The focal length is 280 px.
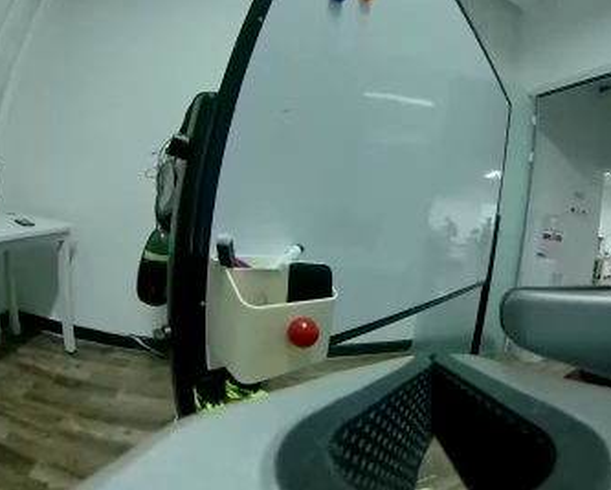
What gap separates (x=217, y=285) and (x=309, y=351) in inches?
4.77

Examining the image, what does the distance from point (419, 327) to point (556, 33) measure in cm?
279.8

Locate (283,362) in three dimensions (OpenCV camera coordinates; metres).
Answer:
(-0.028, 0.122, 0.297)

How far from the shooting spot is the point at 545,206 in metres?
1.73

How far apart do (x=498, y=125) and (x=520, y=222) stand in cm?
132.7

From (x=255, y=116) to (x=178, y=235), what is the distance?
162mm

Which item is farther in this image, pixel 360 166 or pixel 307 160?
pixel 360 166

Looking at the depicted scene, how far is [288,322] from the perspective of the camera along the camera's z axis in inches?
11.55

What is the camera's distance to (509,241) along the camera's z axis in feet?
5.74

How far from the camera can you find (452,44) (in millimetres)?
558

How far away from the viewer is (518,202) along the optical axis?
1730mm

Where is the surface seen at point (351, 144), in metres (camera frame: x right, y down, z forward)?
(0.066, -0.162, 0.431)

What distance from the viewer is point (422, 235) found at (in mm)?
623

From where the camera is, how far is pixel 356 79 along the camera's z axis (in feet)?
1.33

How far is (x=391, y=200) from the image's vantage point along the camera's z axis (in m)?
0.52

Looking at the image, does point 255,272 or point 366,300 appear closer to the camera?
point 255,272

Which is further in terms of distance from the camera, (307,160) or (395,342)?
(395,342)
